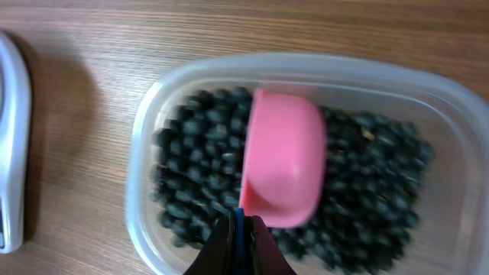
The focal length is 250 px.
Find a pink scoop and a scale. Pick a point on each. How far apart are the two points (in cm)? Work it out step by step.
Pink scoop: at (276, 109), depth: about 12.5 cm
Scale: at (14, 76), depth: about 22.4 cm
Offset in the image plane: about 22.9 cm
Depth offset = 22.4 - 12.5 = 9.9 cm
Distance = sqrt(offset in the image plane^2 + depth offset^2) = sqrt(22.9^2 + 9.9^2) = 24.9 cm
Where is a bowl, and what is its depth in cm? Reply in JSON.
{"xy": [457, 126], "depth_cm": 15.2}
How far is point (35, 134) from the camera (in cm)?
24.5
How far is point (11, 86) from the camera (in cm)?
22.2
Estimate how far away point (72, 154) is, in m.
0.23
